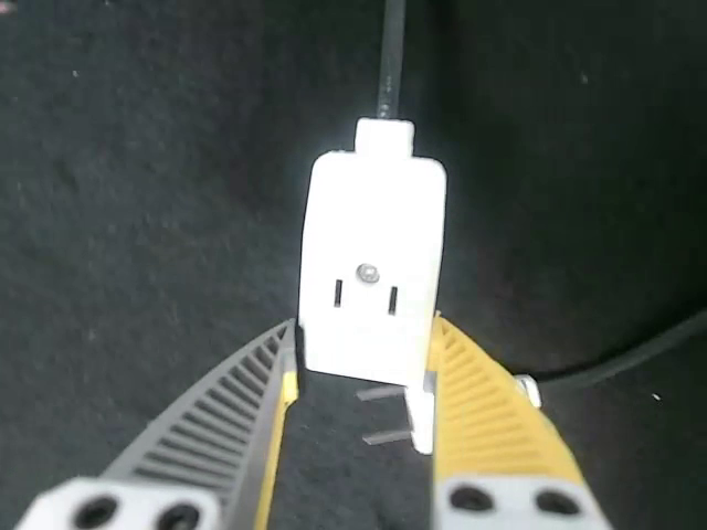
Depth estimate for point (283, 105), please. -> 131 mm
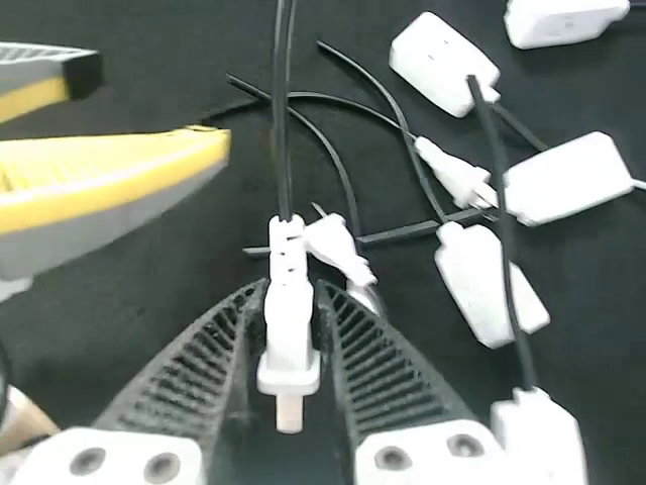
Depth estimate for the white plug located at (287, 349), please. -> 118 mm
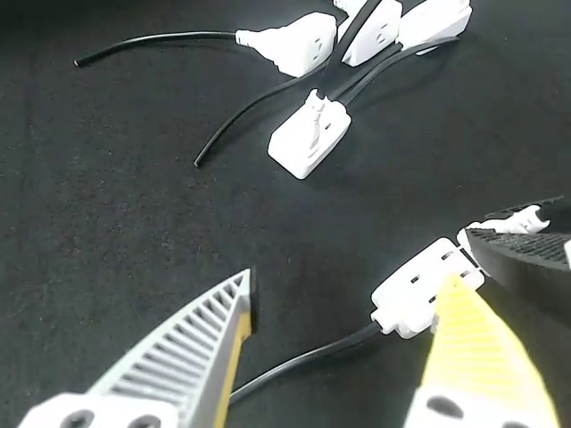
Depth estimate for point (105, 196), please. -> 241 mm
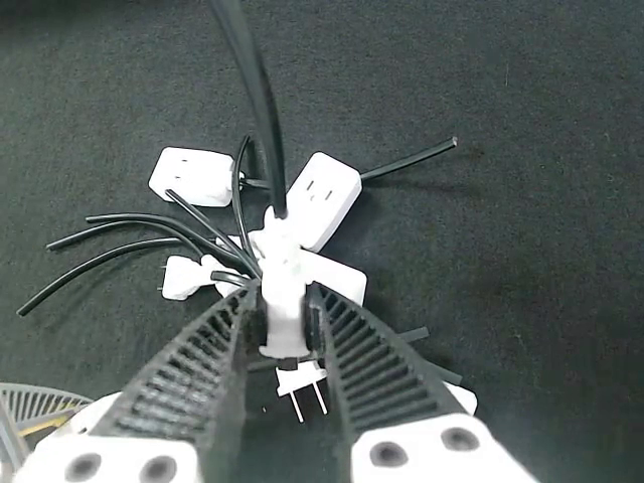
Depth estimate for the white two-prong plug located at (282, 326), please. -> 132 mm
